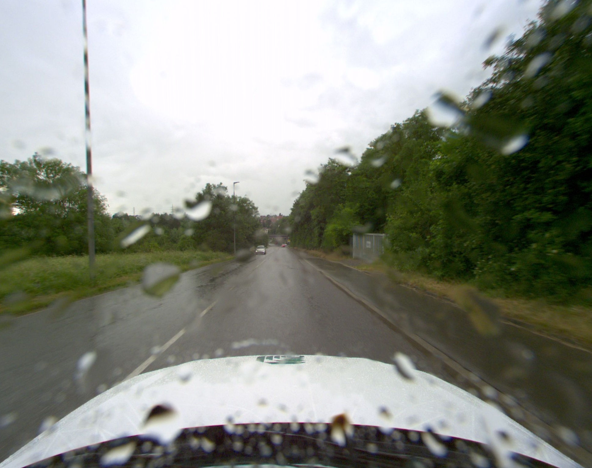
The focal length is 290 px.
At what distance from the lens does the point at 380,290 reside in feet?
29.3

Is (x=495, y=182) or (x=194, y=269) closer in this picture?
(x=495, y=182)

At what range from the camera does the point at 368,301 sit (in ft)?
23.7

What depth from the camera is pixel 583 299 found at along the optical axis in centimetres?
600

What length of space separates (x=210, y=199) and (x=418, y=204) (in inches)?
1210

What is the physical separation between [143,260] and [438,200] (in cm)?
1510

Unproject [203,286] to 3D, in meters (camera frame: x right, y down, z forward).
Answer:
(-3.38, 1.90, 10.40)

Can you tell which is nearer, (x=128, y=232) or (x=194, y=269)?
(x=194, y=269)

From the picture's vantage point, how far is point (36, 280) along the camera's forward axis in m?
8.05

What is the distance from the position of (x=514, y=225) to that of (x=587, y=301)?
208 centimetres

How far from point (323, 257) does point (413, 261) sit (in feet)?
65.5

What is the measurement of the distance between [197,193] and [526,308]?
39021 mm

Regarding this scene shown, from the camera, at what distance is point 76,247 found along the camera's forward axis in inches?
1340

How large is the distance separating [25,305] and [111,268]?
17.6 feet

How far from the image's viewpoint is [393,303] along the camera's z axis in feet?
22.7

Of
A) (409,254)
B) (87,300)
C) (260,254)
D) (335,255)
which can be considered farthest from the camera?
(260,254)

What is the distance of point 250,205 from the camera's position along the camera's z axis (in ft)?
163

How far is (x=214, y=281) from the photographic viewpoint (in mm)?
11759

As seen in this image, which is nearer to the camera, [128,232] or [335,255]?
[335,255]

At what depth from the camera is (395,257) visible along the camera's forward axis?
15276 mm

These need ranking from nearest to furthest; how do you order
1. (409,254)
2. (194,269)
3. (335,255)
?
(409,254) → (194,269) → (335,255)

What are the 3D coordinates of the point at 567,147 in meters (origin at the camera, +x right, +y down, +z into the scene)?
(5.30, -1.67, 6.24)

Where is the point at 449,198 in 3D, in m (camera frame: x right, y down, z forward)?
(5.98, -1.35, 12.09)
